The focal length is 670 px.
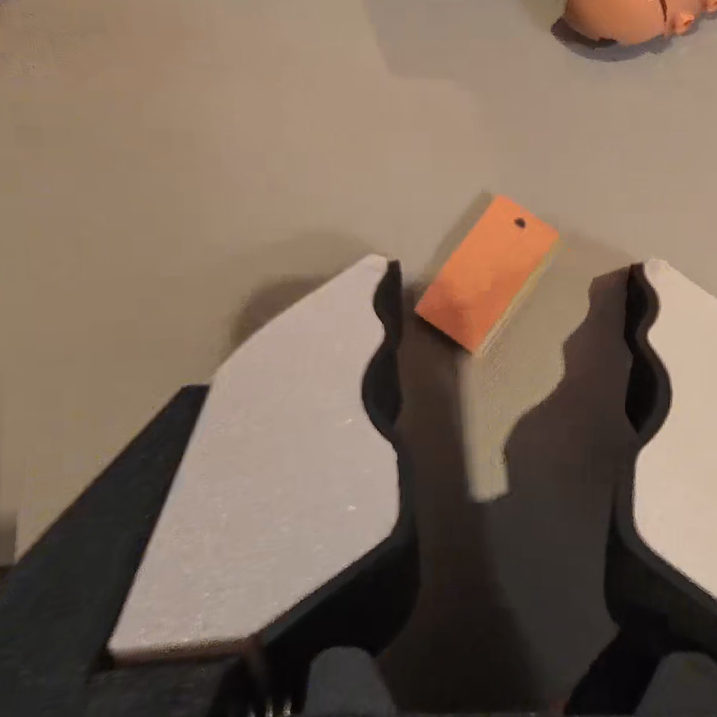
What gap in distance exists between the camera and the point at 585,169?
140 mm

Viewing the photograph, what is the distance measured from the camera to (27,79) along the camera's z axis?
174mm

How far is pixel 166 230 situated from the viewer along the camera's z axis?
0.162 meters

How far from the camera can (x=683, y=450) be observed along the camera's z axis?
7.7cm

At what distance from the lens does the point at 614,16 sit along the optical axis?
124 mm

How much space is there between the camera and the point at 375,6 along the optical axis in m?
0.156
